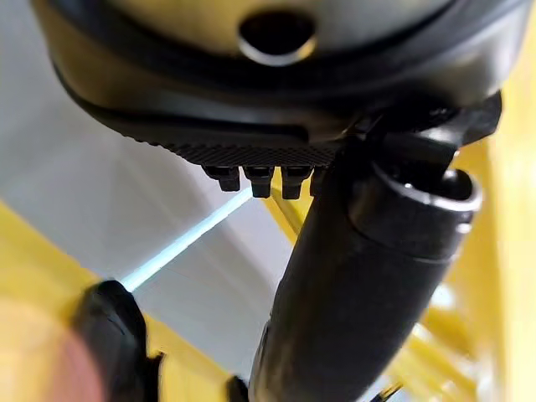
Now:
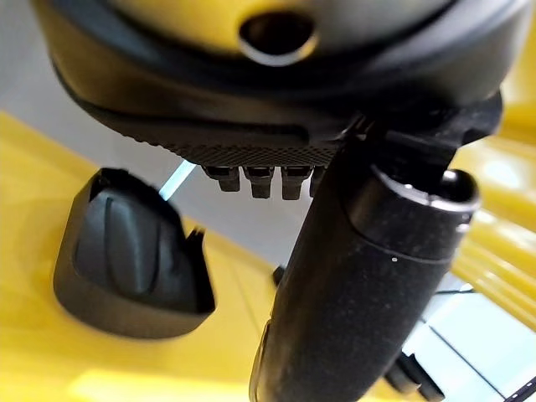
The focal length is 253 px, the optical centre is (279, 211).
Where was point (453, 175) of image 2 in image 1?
on the gripper
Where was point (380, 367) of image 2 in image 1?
on the gripper
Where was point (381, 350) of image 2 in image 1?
on the gripper
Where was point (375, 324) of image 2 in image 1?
on the gripper
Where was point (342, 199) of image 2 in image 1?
on the gripper
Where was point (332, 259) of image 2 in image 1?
on the gripper
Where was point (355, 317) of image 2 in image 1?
on the gripper
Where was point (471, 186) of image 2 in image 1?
on the gripper
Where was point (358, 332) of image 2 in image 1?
on the gripper
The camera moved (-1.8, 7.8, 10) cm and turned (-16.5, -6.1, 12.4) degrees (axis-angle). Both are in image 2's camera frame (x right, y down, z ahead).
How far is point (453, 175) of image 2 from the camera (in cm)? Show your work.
In image 1: it moves with the camera, so can't triangulate
Depth by eye ≈ 7.3 cm
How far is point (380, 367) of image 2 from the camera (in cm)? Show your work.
In image 1: it moves with the camera, so can't triangulate
Depth by eye ≈ 8.3 cm
